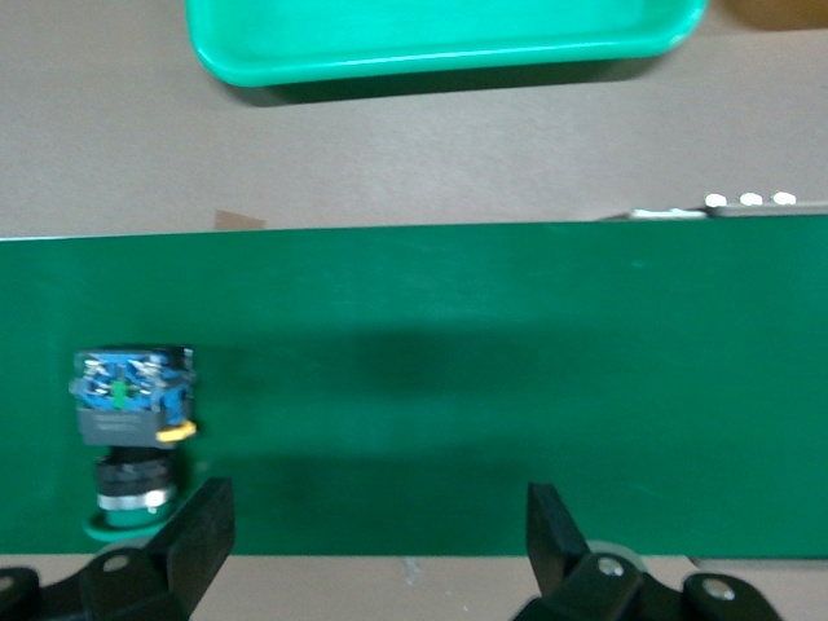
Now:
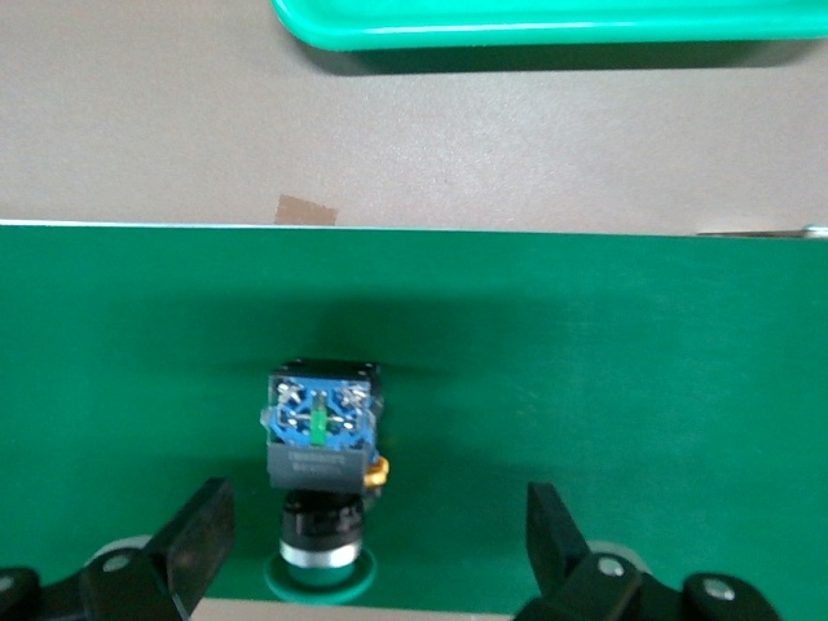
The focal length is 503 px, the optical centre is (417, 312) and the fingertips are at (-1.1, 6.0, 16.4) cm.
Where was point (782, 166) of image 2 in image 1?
[640, 162]
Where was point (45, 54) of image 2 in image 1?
[12, 101]
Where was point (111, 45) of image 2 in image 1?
[67, 91]
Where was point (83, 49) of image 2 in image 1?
[43, 96]
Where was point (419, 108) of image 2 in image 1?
[329, 130]
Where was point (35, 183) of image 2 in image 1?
[6, 211]
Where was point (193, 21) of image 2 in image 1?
[135, 68]
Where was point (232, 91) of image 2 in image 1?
[171, 125]
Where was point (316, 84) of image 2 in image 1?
[242, 116]
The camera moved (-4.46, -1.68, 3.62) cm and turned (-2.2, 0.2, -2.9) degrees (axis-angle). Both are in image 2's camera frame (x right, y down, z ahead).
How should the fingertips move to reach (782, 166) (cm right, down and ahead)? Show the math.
Match in image 1: (640, 162)
Lens distortion: small
Corrected for the turn = (640, 162) rotated by (2.2, -0.2, 2.9) degrees = (648, 153)
Shift in x = 648 - 782 = -134 px
Pixels from centre = 648 - 417 = 231 px
Depth = (focal length × move right - pixels from centre × move ahead) / shift = (503 × (-4.46) - 231 × 3.62) / (-134) = (-2243.38 - 836.22) / (-134) = -3079.6 / (-134) = 23.0 cm
Right of the camera ≈ 16.9 cm
Down from the camera ≈ -6.8 cm
Offset = (right, down, depth) - fingertips = (16.9, -6.8, 23.0) - (-1.1, 6.0, 16.4) = (18.0, -12.8, 6.6) cm
Would closing now pinch that exact spot? no
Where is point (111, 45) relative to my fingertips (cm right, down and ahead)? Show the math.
Match in image 1: (67, 91)
Lens distortion: small
Corrected for the turn = (67, 91) rotated by (2.2, -0.2, 2.9) degrees = (70, 49)
Shift in x = 70 - 111 = -41 px
Pixels from centre = 70 - 417 = -347 px
Depth = (focal length × move right - pixels from centre × move ahead) / shift = (503 × (-4.46) - (-347) × 3.62) / (-41) = (-2243.38 - (-1256.14)) / (-41) = -987.24 / (-41) = 24.1 cm
Right of the camera ≈ -14.8 cm
Down from the camera ≈ -13.0 cm
Offset = (right, down, depth) - fingertips = (-14.8, -13.0, 24.1) - (-1.1, 6.0, 16.4) = (-13.7, -19.0, 7.7) cm
Would closing now pinch that exact spot? no
